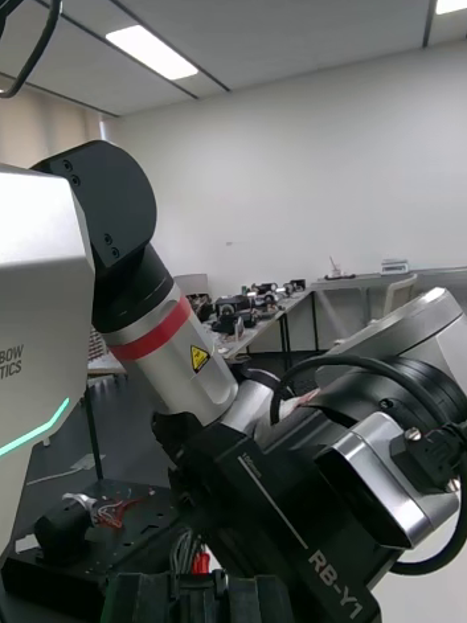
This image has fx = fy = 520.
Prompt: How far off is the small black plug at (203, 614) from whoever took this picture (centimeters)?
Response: 9.0

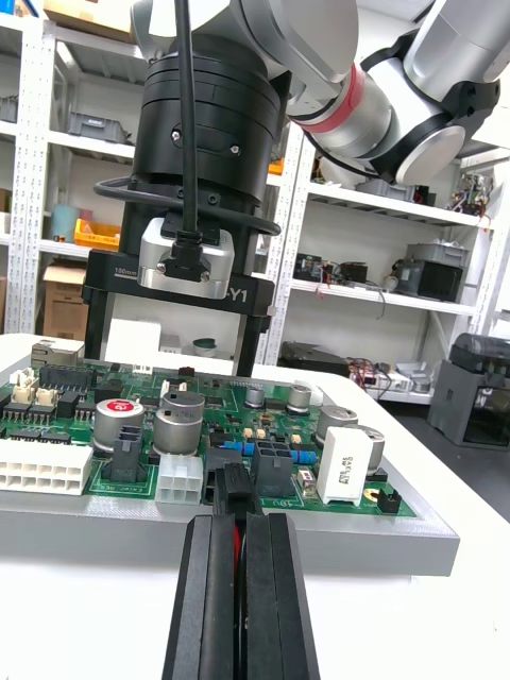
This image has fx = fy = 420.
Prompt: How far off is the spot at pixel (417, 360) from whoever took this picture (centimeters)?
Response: 314.3

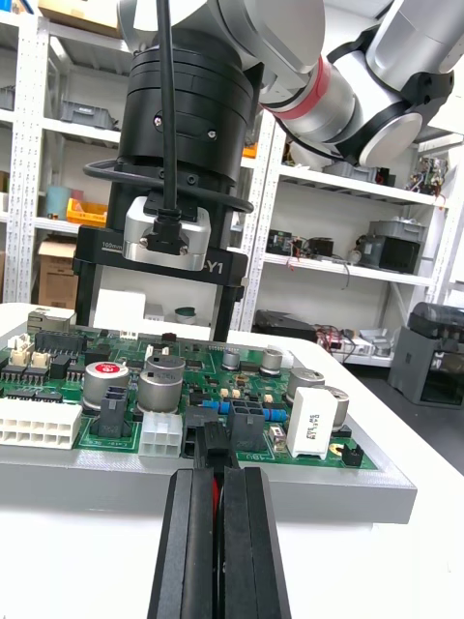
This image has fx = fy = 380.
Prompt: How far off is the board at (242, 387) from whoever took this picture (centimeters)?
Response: 21.7

